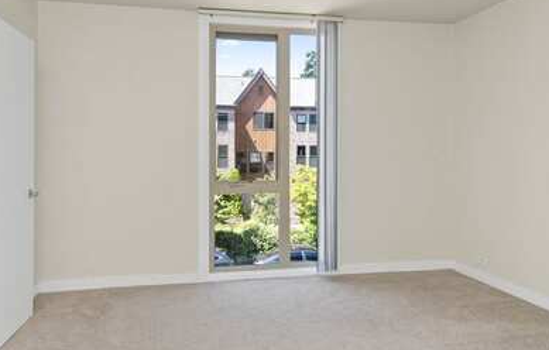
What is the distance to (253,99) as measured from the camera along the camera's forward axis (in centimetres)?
453

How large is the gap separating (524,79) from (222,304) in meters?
3.00

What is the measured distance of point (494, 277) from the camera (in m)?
4.33

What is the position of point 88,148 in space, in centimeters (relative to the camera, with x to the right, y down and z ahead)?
(-162, -23, 406)

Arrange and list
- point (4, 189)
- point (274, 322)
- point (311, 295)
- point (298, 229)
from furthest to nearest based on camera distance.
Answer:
point (298, 229) → point (311, 295) → point (274, 322) → point (4, 189)

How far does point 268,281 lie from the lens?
440 centimetres

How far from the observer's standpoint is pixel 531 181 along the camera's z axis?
12.8 ft

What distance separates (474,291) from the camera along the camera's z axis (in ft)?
13.7

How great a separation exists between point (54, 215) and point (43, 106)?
0.93m

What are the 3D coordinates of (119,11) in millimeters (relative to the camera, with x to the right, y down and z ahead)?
(-1359, -1424, 4072)

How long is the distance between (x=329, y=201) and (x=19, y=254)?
2.60 metres

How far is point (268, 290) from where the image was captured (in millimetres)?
4132

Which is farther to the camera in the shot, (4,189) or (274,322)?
(274,322)

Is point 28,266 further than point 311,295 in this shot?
No

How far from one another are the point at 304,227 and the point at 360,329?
1.63 m

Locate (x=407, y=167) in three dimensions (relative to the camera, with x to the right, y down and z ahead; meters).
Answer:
(1.31, -0.08, 4.82)

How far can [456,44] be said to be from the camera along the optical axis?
4.84m

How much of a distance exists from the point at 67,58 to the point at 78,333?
7.45ft

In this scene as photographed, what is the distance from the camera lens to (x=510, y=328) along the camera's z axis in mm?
3341

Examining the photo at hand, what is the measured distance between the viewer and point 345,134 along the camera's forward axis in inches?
182

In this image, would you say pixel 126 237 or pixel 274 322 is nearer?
pixel 274 322

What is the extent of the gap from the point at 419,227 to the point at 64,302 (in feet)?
11.0

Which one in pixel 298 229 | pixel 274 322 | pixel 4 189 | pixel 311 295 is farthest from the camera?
pixel 298 229
